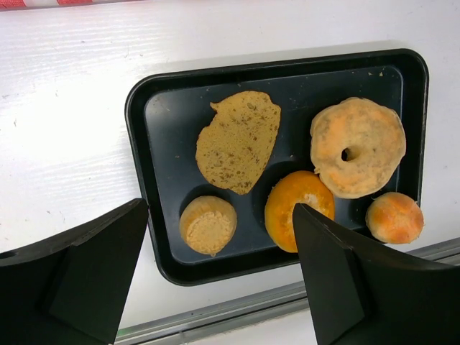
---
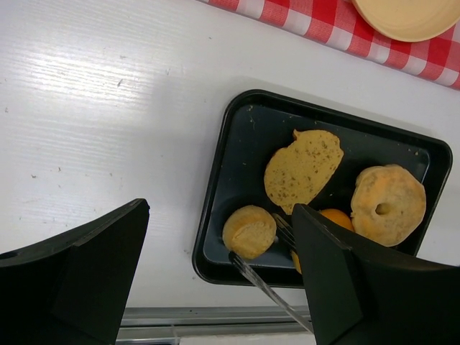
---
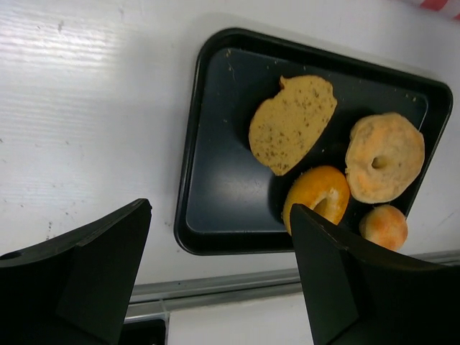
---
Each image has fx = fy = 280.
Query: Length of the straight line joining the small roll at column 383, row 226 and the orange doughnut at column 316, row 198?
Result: 13.0 cm
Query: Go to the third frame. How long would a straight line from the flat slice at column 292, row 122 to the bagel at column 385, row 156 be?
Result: 13.2 cm
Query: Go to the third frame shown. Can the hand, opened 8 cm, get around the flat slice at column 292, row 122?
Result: Nope
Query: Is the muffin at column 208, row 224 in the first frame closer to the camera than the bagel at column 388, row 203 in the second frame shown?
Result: Yep
